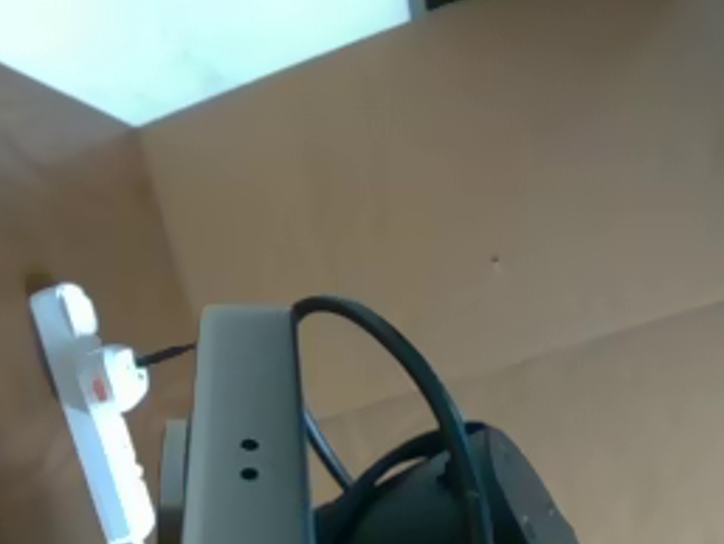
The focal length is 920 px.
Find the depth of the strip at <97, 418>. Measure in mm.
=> Roughly 681 millimeters
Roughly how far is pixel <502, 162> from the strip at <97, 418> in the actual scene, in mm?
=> Roughly 582 millimeters
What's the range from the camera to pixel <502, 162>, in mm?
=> Roughly 1074 millimeters
